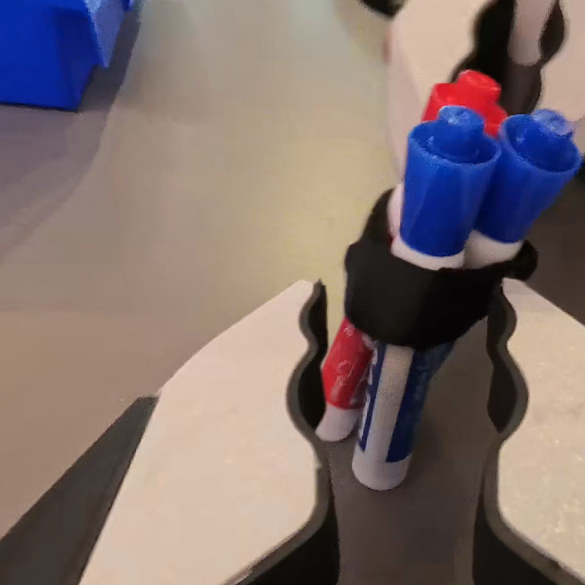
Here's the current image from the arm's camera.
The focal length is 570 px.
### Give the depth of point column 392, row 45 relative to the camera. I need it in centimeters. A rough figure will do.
Point column 392, row 45 sits about 16 centimeters away.

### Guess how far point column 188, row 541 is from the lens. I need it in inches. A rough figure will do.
Roughly 3 inches from the viewpoint.

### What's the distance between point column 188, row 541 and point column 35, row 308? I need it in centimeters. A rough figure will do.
My estimate is 18 centimeters.

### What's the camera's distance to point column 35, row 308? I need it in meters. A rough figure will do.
It's about 0.23 meters away.

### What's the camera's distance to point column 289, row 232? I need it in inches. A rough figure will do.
Close to 10 inches.

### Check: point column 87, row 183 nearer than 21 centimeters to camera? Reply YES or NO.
NO.

